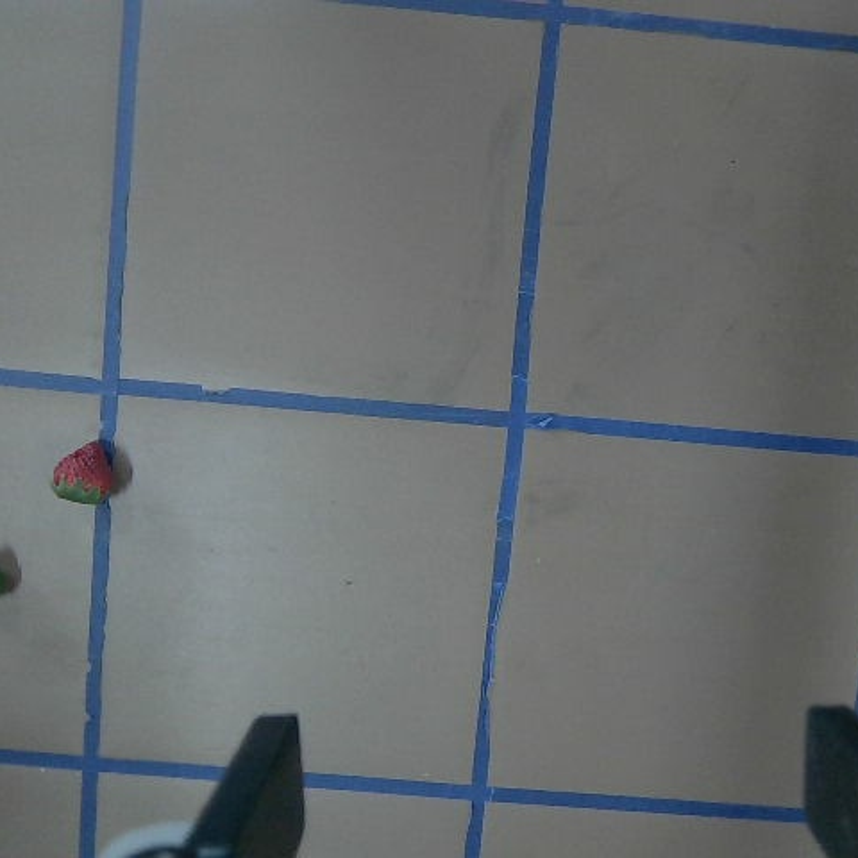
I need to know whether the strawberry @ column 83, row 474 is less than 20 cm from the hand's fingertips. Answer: No
